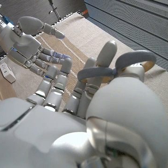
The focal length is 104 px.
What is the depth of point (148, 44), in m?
1.388
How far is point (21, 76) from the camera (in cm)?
78.3
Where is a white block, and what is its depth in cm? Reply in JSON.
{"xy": [6, 70], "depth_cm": 74.2}
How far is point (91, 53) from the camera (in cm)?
78.8
